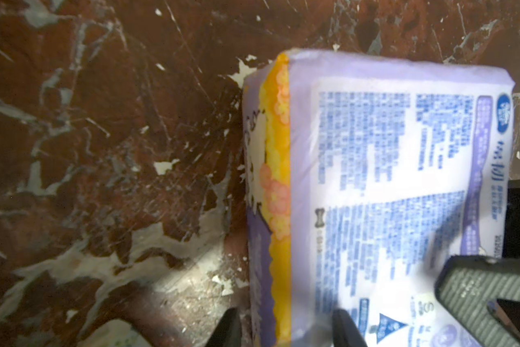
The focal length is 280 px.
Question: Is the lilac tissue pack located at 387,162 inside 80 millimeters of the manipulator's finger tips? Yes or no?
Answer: Yes.

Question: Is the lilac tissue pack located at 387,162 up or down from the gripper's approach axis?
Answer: Up.

